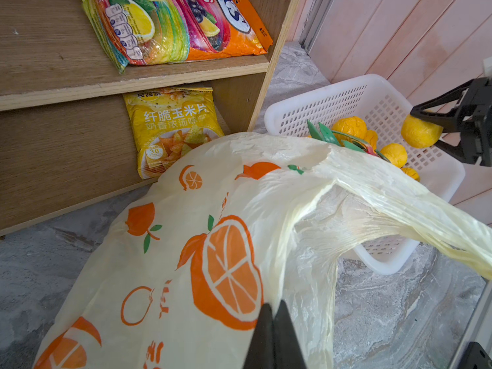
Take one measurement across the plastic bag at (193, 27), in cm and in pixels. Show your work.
Physical size ~ 15.3 cm
Opposite edges: (93, 27), (265, 27)
Size in pixels = 265 - 93 = 172 px
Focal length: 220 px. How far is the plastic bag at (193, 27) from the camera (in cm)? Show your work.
Distance = focal length * physical size / size in pixels = 220 * 15.3 / 172 = 19.6 cm
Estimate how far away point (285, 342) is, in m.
0.070
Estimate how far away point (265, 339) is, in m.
0.072
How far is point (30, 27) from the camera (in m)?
0.170
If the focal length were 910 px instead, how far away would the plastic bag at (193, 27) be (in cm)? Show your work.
Distance = focal length * physical size / size in pixels = 910 * 15.3 / 172 = 80.9 cm
